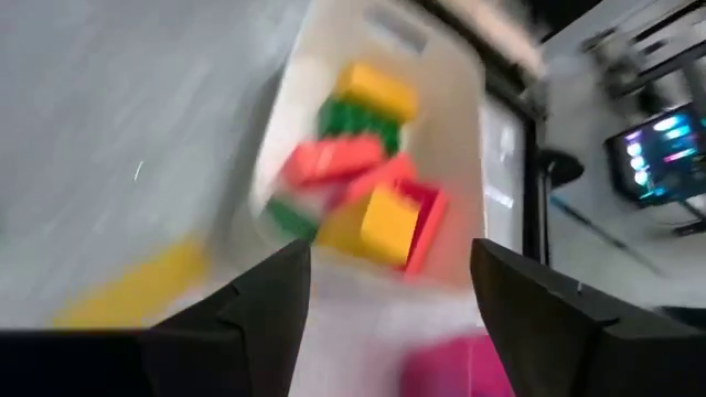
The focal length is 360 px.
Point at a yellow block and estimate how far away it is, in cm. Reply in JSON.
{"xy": [364, 84], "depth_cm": 27.9}
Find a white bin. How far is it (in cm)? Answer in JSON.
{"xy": [378, 32], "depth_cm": 27.4}
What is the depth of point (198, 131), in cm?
23.0
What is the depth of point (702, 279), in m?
2.678
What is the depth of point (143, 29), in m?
0.235
